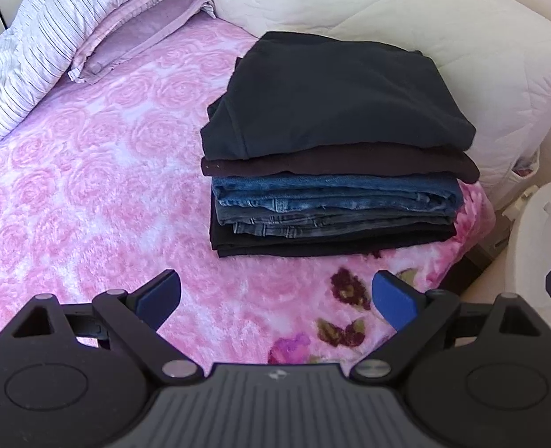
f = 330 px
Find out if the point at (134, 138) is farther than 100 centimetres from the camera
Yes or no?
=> no
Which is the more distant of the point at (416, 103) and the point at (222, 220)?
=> the point at (222, 220)
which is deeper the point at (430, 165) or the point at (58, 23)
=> the point at (58, 23)
